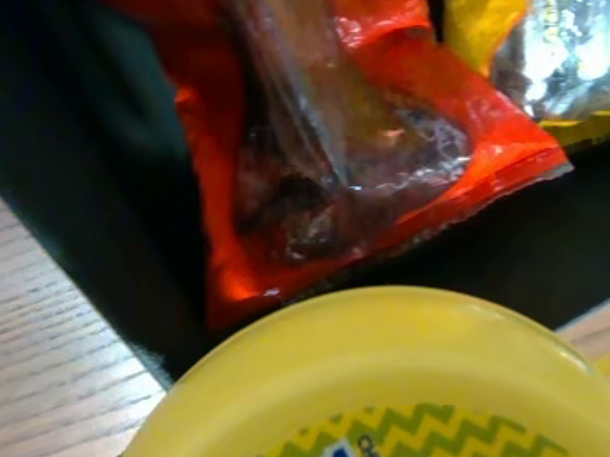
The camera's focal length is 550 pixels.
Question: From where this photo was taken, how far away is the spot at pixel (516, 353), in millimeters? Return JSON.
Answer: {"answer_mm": 62}

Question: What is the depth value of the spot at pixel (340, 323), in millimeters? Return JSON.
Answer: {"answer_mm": 68}

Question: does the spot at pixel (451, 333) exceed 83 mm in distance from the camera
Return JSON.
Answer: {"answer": false}

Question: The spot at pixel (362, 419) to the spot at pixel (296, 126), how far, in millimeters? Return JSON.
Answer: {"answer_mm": 81}

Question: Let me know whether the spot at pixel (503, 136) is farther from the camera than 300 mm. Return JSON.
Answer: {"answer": false}

